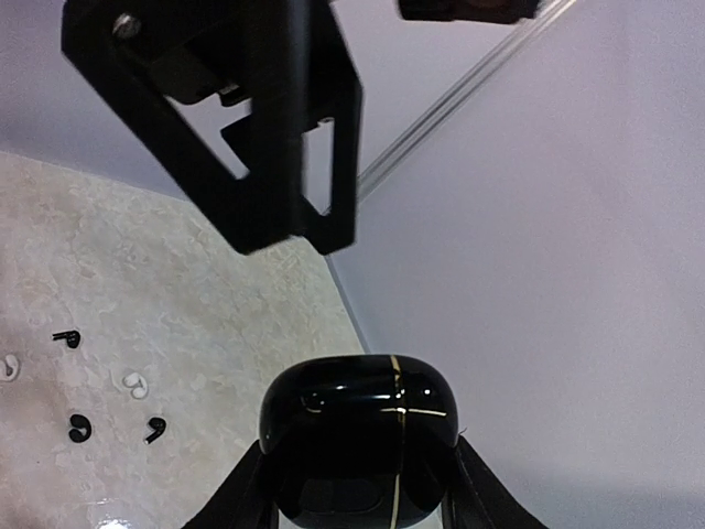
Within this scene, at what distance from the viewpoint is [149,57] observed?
0.073 meters

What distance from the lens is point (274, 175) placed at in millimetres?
73

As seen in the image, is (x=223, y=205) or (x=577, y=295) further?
(x=577, y=295)

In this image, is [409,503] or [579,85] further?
[579,85]

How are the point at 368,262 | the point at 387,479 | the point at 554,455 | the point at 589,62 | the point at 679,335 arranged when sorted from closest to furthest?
the point at 387,479
the point at 679,335
the point at 554,455
the point at 589,62
the point at 368,262

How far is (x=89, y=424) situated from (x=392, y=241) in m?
0.588

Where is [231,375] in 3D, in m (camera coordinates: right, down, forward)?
(-0.152, 0.140, 0.439)

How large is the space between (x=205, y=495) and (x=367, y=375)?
357mm

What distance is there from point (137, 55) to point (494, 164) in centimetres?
62.6

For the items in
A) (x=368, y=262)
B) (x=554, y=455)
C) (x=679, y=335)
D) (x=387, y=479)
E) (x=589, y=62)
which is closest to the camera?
(x=387, y=479)

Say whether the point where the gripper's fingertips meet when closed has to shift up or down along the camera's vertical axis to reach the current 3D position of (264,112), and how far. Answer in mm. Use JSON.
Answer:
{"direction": "up", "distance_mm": 83}

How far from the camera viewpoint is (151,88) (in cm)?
7.1

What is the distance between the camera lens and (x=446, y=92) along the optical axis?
0.663 meters

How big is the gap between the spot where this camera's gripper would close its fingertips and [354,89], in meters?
0.137

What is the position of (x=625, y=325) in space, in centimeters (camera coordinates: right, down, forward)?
(38.1, 8.8, 42.9)

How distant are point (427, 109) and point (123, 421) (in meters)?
0.704

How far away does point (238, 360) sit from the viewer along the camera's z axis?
460mm

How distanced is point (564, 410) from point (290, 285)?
48.6 cm

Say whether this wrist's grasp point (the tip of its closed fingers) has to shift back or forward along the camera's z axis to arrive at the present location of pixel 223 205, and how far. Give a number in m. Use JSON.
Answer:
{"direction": "back", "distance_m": 0.017}

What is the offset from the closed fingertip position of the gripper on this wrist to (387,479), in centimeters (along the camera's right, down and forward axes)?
(0.6, -0.8, -2.4)

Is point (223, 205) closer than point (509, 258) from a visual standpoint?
Yes

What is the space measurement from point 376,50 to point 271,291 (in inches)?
16.87

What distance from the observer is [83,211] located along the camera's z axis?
40.8cm

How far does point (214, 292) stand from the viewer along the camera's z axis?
1.653 feet

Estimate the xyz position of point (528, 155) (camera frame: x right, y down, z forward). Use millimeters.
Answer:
(292, -180, 569)

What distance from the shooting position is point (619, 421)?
15.94 inches

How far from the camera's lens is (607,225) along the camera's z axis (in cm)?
46.8
